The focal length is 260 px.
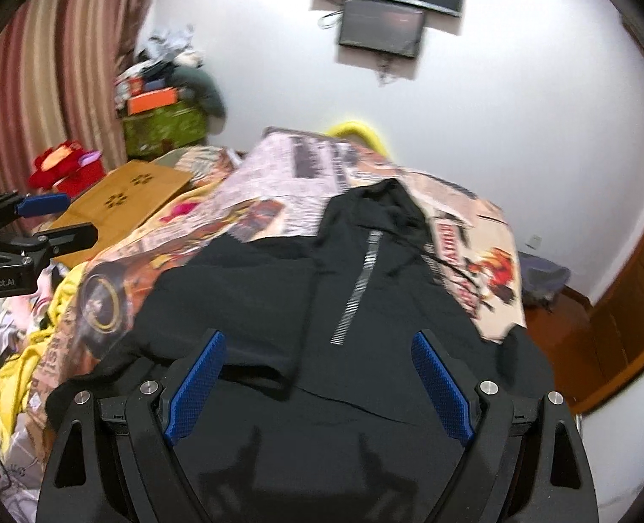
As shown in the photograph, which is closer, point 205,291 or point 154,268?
point 205,291

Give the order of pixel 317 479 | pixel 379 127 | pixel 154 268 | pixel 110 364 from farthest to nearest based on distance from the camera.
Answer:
pixel 379 127 > pixel 154 268 > pixel 110 364 > pixel 317 479

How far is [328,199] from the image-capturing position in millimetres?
555

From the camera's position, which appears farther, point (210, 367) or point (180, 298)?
point (180, 298)

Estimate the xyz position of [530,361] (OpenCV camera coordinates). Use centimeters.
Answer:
(29.3, 13.8, 26.0)

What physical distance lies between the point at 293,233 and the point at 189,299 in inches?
9.73

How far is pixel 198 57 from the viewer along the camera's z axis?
1131 millimetres

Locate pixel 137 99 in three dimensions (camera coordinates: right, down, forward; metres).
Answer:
(-0.986, -0.877, 0.942)

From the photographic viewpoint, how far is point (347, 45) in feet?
3.081

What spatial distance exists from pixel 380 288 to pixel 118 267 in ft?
1.328

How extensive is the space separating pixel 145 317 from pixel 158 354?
0.058 m

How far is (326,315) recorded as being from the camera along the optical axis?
31.6 centimetres

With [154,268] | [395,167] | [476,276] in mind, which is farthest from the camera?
[395,167]

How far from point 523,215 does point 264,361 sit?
1.634 m

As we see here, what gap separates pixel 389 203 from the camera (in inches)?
21.33

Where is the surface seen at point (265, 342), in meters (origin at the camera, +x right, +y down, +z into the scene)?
(-0.061, 0.088, 0.271)

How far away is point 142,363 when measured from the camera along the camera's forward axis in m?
0.232

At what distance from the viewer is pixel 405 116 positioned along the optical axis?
115.5 centimetres

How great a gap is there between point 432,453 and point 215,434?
213 mm

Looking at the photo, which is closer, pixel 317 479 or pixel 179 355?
pixel 317 479

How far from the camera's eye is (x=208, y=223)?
19.29 inches

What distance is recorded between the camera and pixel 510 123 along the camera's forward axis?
0.937m

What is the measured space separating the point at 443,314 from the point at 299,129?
1378 mm
